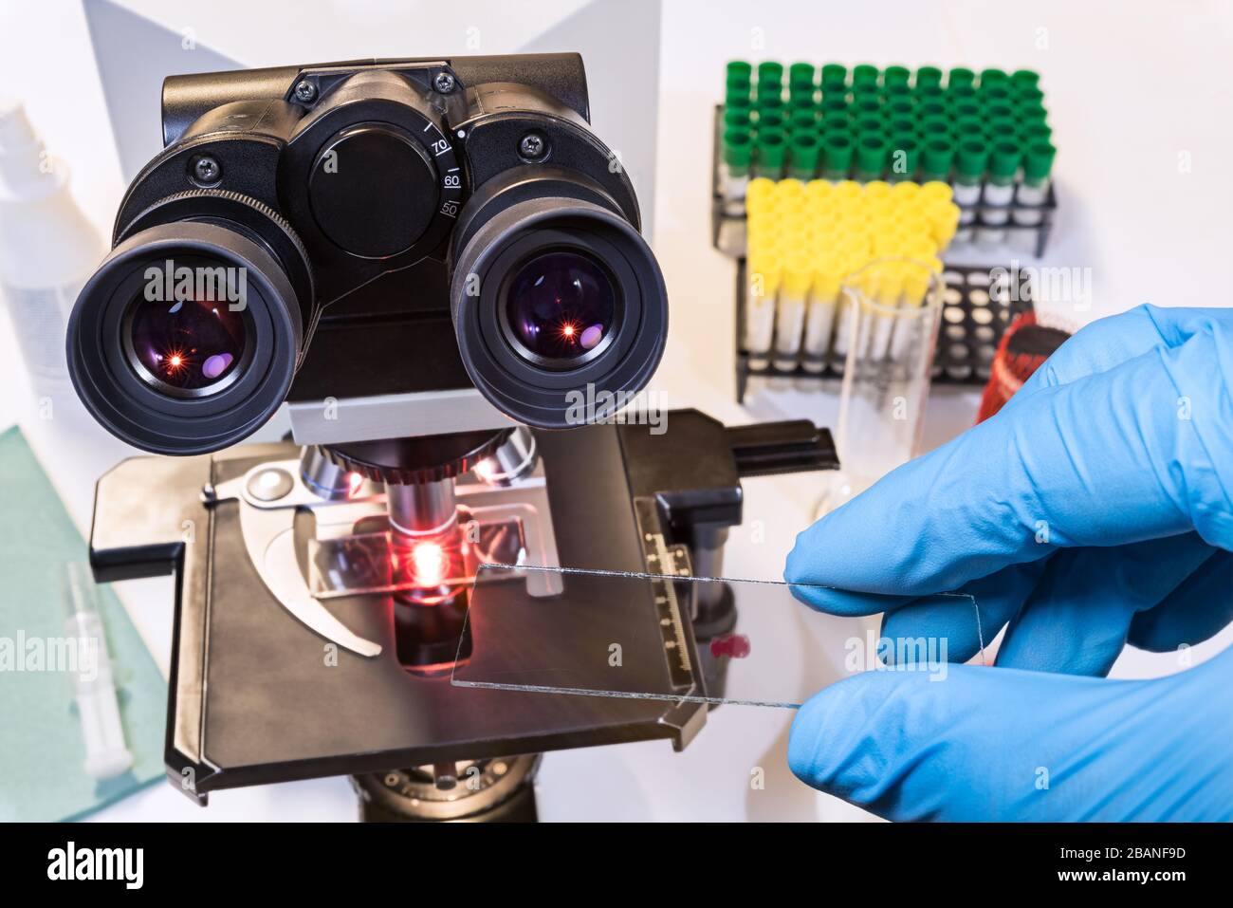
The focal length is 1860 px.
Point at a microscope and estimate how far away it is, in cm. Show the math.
Position in the image: (401, 431)
Edge pixels: (321, 66), (487, 820)
Size in pixels = sqrt((487 - 321)^2 + (820 - 66)^2) = 772 px
Physical size ≈ 16.0 cm
Depth = focal length * physical size / size in pixels = 1860 * 16.0 / 772 = 38.5 cm
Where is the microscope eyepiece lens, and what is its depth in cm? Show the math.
Position in the image: (185, 344)
Edge pixels: (127, 338), (243, 349)
Size in pixels = sqrt((243 - 127)^2 + (349 - 338)^2) = 117 px
Physical size ≈ 2.2 cm
Depth = focal length * physical size / size in pixels = 1860 * 2.2 / 117 = 35.0 cm
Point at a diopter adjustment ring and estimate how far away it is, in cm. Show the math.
Position in the image: (242, 218)
Edge pixels: (160, 198), (311, 268)
Size in pixels = sqrt((311 - 160)^2 + (268 - 198)^2) = 166 px
Physical size ≈ 3.1 cm
Depth = focal length * physical size / size in pixels = 1860 * 3.1 / 166 = 34.7 cm
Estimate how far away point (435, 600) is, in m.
0.418
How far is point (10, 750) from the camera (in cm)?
46.2
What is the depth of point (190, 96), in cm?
36.8
